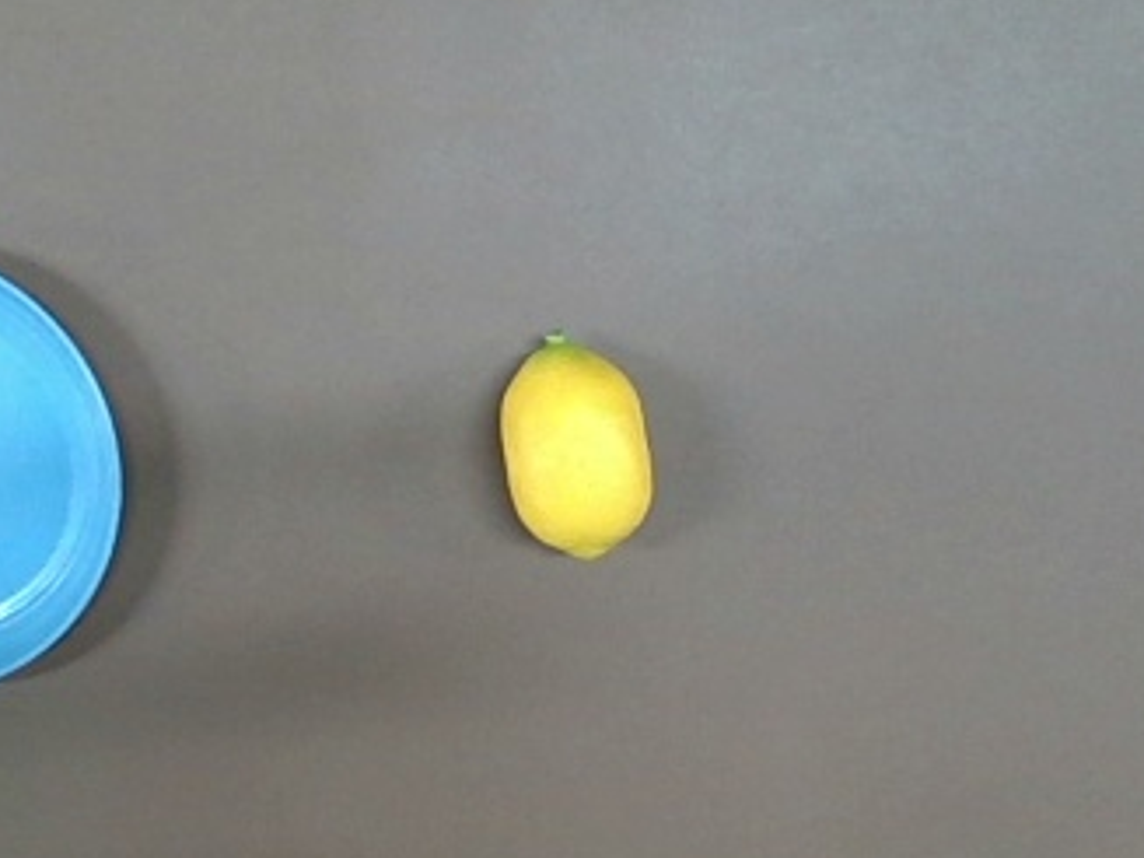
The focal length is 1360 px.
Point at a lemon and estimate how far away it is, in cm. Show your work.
Position in the image: (578, 443)
Endpoints: (575, 344), (575, 558)
Span in the image = 558 - 344 = 214 px
True span ≈ 8.6 cm
Distance = focal length * true span / span in the image = 1360 * 8.6 / 214 = 54.7 cm
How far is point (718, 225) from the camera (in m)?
0.57
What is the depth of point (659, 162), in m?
0.57
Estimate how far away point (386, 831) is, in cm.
62.4
